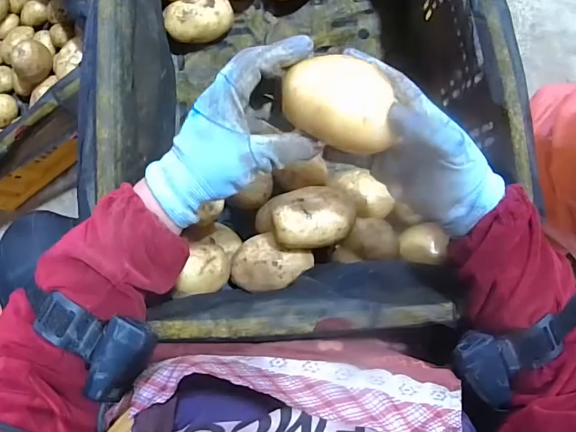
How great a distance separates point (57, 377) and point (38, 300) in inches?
2.39

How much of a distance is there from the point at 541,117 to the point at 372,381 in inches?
21.69

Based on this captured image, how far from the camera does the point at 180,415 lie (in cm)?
25.7

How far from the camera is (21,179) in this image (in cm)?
74.8

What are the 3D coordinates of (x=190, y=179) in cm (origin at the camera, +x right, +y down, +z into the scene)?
(-6.9, -2.6, 31.4)

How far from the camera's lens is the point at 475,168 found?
0.318 meters

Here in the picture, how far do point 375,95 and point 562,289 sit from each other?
211 mm

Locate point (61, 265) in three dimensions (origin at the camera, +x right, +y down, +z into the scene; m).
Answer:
(-0.165, 0.038, 0.300)

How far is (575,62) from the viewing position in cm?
82.0

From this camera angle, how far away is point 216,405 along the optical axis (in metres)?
0.270

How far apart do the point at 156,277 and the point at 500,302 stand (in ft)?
0.877

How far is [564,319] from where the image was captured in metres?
0.305

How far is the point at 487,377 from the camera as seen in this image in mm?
322

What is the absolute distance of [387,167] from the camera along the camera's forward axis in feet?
1.199

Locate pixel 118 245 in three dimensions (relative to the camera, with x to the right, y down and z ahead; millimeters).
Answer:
(-119, 21, 302)

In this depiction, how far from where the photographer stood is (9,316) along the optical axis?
290 mm
